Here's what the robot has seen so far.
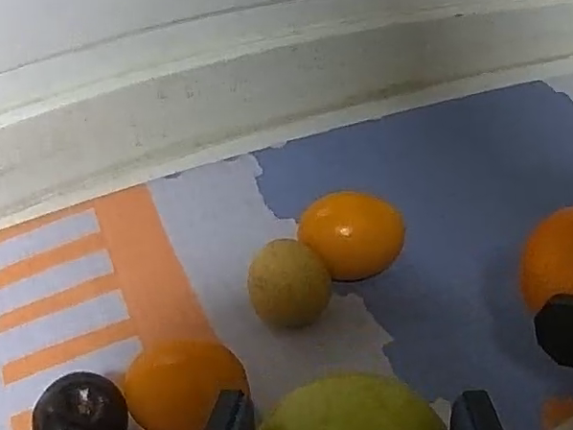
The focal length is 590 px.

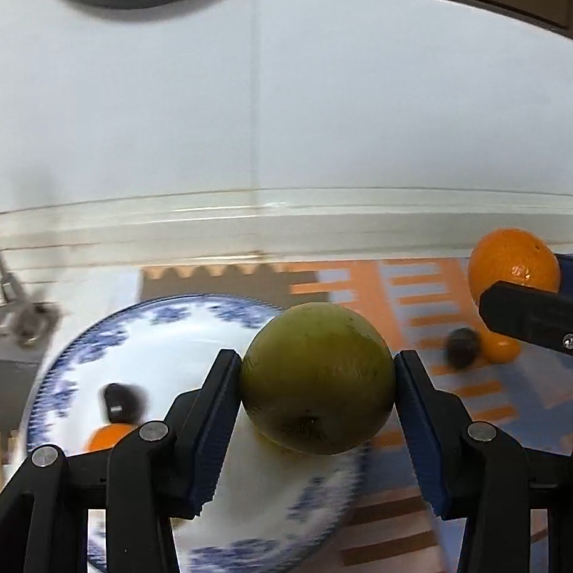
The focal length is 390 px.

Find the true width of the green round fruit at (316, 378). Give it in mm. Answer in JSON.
{"estimate_mm": 47}
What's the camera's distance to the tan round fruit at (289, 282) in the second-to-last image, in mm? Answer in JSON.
{"estimate_mm": 187}
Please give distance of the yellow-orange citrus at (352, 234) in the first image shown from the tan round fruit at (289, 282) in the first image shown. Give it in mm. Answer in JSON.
{"estimate_mm": 28}
